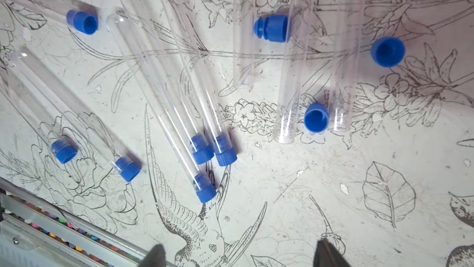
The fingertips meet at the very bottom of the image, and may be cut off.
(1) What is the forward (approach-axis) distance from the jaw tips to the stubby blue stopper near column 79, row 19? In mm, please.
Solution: about 147 mm
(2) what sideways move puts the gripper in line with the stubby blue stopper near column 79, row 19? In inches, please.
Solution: 5.1 in left
